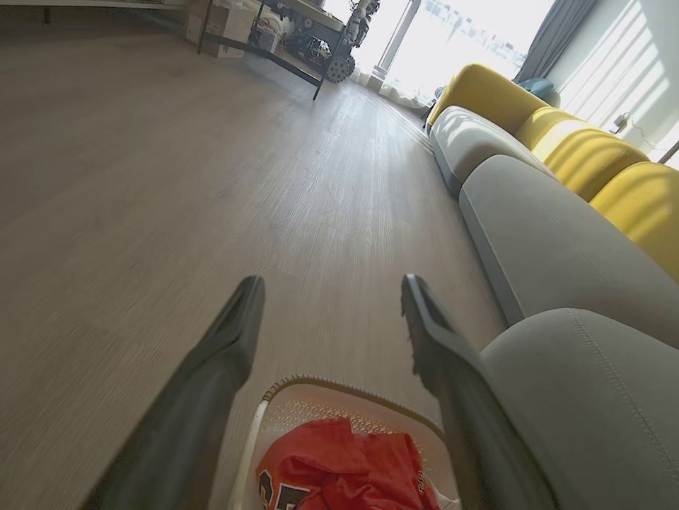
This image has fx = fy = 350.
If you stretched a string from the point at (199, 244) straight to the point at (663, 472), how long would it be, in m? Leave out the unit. 0.868
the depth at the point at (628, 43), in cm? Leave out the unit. 240.1
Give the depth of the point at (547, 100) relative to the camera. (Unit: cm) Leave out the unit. 300.7
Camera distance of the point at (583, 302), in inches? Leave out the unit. 34.1
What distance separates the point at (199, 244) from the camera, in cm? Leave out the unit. 80.4
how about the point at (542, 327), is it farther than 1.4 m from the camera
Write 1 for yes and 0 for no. 0
